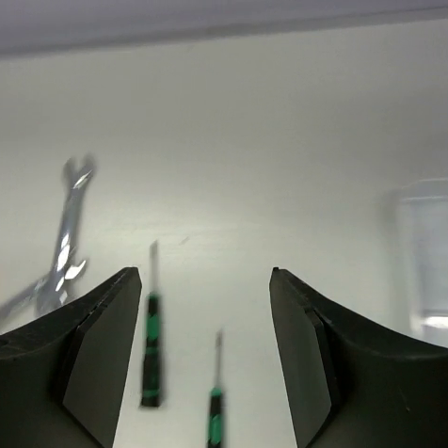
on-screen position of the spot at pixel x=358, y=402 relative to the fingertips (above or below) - below
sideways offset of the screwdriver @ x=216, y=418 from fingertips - right: 0.4 inches
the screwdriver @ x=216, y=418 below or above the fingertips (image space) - below
